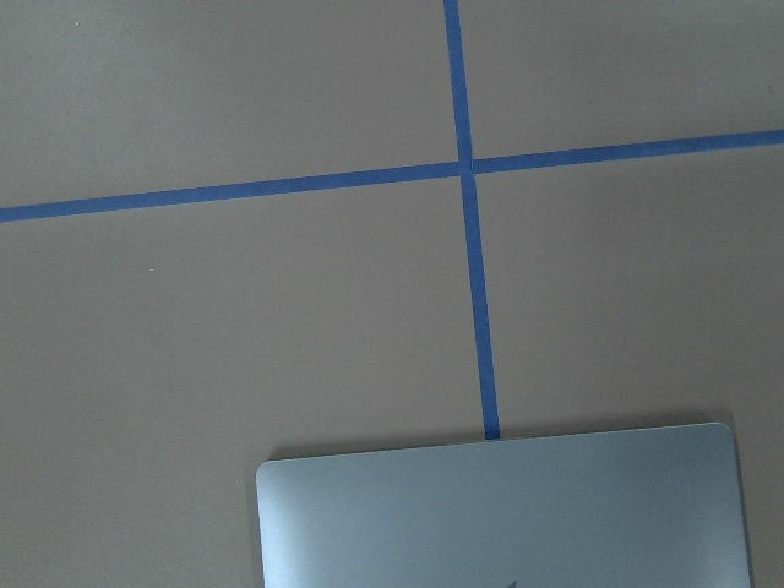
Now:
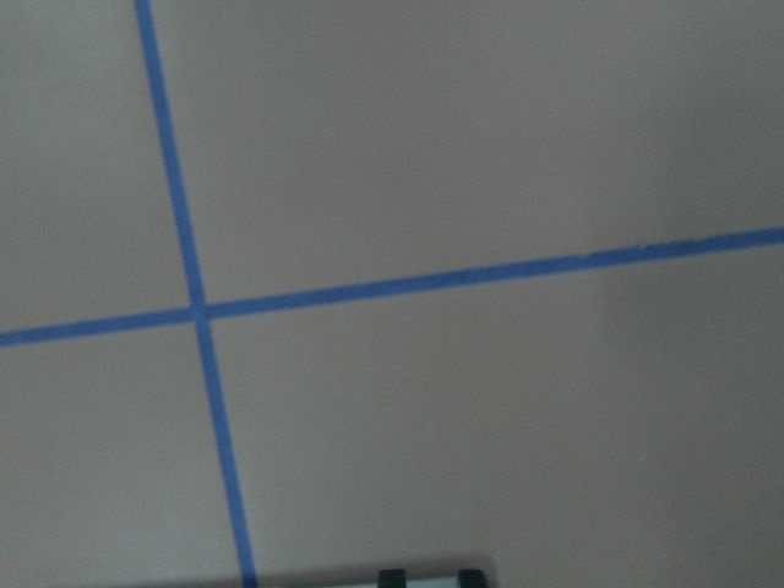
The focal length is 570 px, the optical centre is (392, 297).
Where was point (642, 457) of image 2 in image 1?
out of view
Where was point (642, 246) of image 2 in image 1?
out of view
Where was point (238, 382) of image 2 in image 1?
[497, 236]
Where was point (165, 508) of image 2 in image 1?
[413, 358]
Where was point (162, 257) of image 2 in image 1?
[434, 115]
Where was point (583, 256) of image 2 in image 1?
out of view
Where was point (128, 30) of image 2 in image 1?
out of view
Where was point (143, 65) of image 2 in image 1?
out of view
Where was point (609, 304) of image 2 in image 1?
out of view
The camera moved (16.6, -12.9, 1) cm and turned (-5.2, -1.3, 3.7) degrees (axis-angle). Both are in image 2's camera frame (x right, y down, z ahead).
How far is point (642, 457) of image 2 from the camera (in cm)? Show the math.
Match in image 1: out of view, so can't triangulate
Estimated depth ≈ 32.8 cm
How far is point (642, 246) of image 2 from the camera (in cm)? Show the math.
Match in image 1: out of view, so can't triangulate
Estimated depth ≈ 31.9 cm
